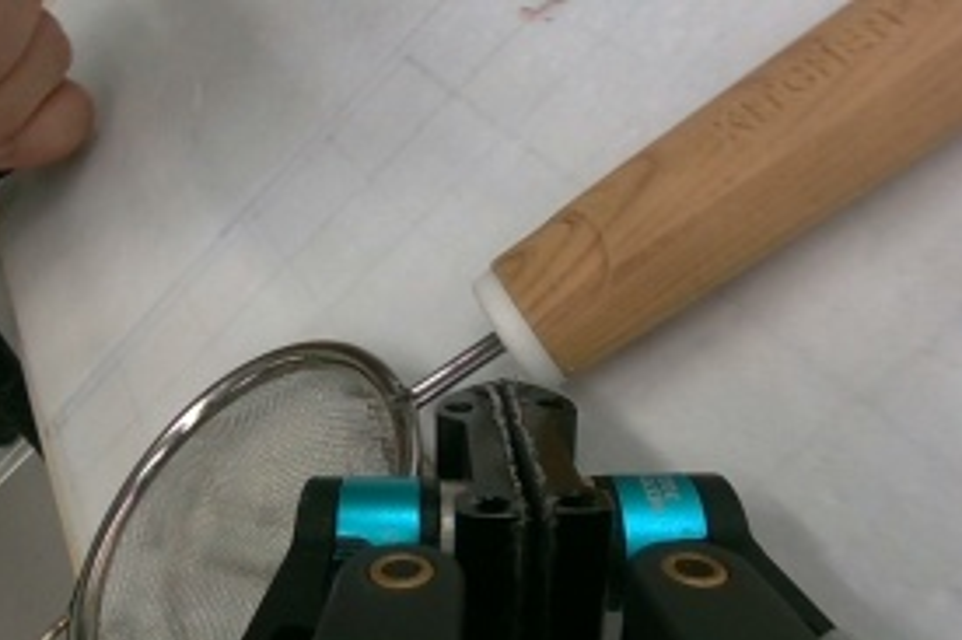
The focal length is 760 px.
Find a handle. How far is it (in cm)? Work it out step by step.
Position in the image: (799, 176)
Endpoints: (755, 70), (847, 206)
Apparent size = √((847 - 755)² + (206 - 70)²) = 164 px
Physical size ≈ 2.2 cm
Depth = focal length × physical size / apparent size = 760 × 2.2 / 164 = 10.2 cm
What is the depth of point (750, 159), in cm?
9.5
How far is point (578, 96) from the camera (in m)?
0.14
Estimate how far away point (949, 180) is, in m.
0.10
